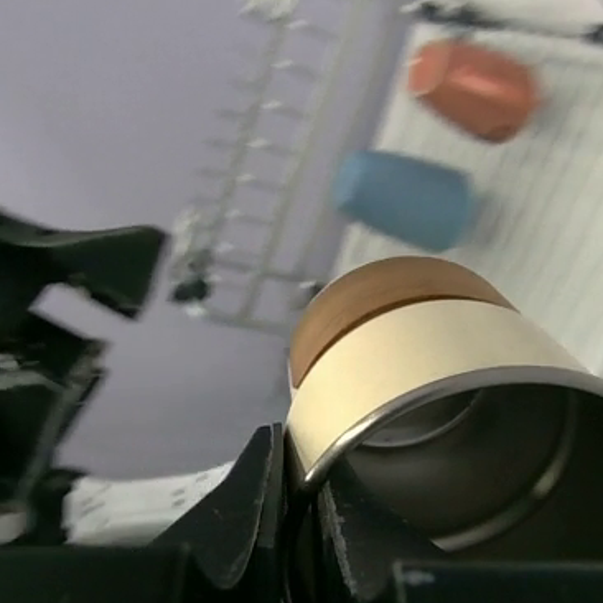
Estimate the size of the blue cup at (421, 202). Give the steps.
Actual size ≈ 11.9 cm
Opposite edges: (336, 174), (471, 219)
Size in pixels = √((471 - 336)² + (219 - 174)²) = 142 px
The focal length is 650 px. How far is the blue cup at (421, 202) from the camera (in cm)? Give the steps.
Distance = focal length · actual size / size in pixels = 650 · 11.9 / 142 = 54.5 cm
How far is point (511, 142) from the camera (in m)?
0.585
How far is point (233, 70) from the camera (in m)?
0.753
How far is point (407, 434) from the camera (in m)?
0.188
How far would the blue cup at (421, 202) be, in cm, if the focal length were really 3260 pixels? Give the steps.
Distance = focal length · actual size / size in pixels = 3260 · 11.9 / 142 = 273.2 cm
